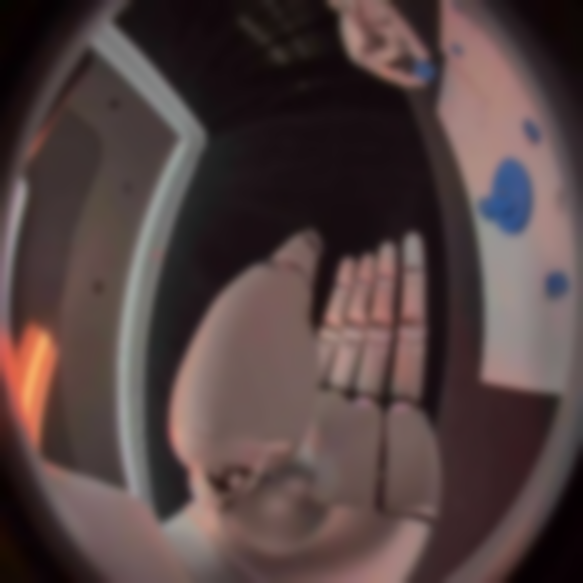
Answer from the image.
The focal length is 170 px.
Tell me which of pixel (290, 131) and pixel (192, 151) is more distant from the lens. pixel (192, 151)
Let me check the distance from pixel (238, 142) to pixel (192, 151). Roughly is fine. around 58 cm
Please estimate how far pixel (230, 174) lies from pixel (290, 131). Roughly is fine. around 44 cm
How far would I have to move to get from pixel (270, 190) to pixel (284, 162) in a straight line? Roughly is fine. around 15 cm
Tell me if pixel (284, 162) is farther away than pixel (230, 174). no
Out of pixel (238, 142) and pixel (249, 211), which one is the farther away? pixel (238, 142)
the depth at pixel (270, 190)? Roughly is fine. around 75 cm
